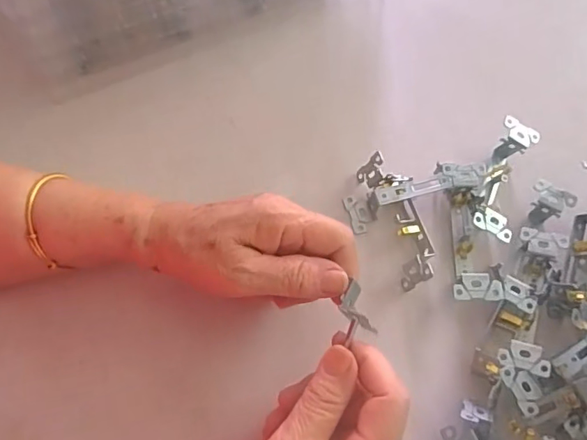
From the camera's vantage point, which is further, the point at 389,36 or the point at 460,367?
the point at 389,36

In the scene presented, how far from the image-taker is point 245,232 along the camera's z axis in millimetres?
297

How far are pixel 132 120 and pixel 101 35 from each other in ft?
0.23

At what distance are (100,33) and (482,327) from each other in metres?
0.37

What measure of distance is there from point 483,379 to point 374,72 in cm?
27.7

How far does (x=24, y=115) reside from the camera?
0.43 metres

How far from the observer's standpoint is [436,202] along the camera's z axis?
402 millimetres

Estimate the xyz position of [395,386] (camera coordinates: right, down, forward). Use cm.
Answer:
(5.4, 8.9, 26.9)

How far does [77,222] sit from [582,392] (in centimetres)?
32.7

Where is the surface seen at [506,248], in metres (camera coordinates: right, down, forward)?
(0.164, 0.022, 0.390)

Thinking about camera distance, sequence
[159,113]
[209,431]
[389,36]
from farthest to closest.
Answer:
1. [389,36]
2. [159,113]
3. [209,431]

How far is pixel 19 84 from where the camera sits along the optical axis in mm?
436

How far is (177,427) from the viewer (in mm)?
342

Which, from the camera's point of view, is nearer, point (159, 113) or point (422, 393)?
point (422, 393)

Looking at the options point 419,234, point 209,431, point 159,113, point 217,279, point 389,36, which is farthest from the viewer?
point 389,36

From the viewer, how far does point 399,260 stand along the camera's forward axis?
0.39 meters

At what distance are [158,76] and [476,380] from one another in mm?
357

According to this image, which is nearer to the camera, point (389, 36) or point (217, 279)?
point (217, 279)

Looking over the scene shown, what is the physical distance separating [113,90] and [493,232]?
0.33m

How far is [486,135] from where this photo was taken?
42.8 centimetres

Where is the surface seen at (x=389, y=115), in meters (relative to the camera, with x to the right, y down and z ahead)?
(0.084, -0.091, 0.441)

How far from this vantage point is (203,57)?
0.46m

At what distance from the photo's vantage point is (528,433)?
316 millimetres
